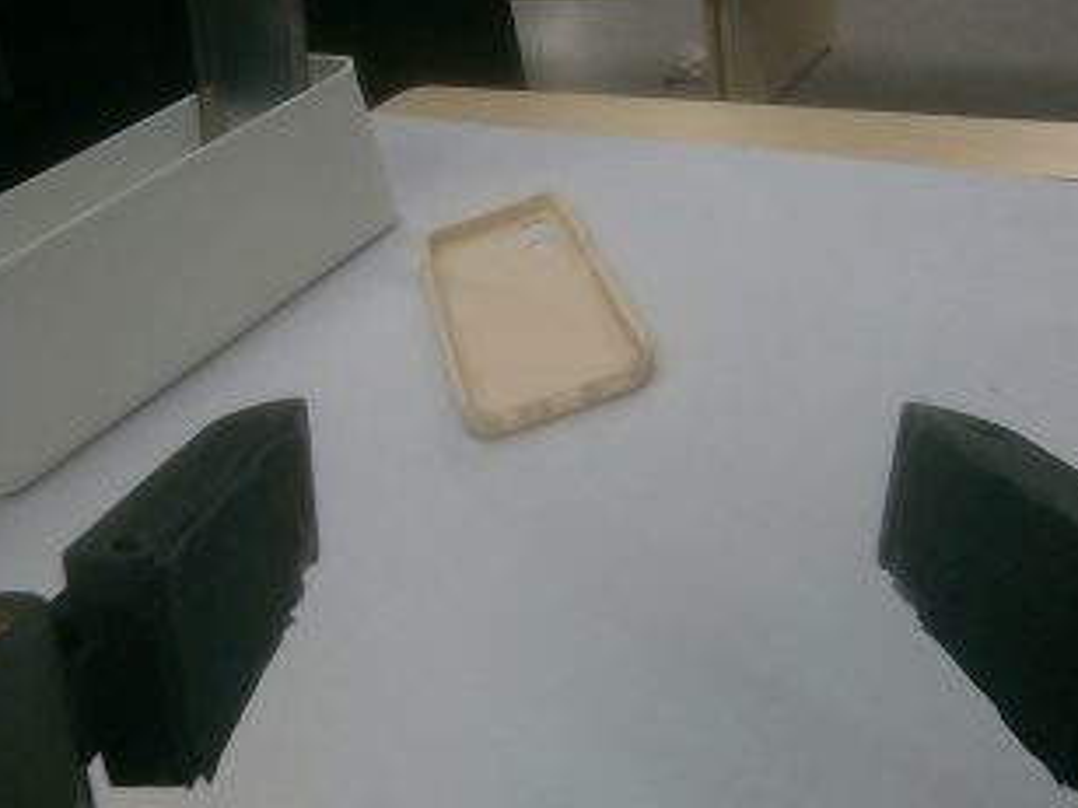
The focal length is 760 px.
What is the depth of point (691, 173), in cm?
42.2
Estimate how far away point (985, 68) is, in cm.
186.9
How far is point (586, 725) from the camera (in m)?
0.210
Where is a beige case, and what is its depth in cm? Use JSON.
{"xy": [551, 351], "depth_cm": 33.4}
